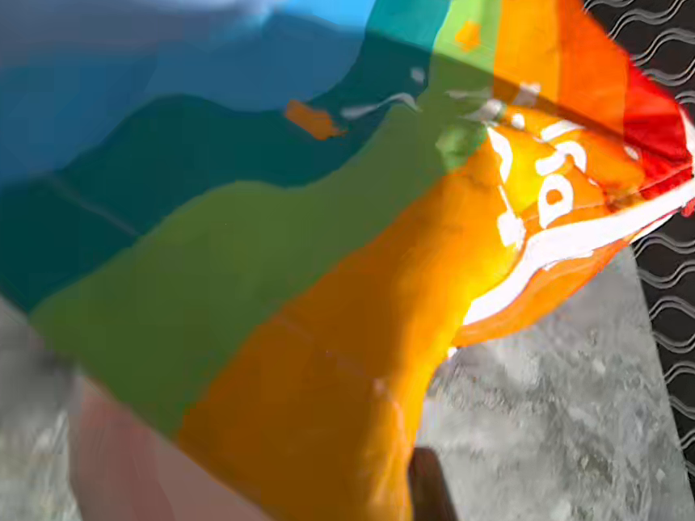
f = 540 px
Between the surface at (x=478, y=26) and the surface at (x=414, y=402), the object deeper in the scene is the surface at (x=478, y=26).
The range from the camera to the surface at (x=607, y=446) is 525 millimetres.
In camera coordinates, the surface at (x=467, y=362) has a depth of 374 millimetres.
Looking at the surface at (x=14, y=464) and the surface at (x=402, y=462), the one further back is the surface at (x=14, y=464).
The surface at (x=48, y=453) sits 198 millimetres from the camera.
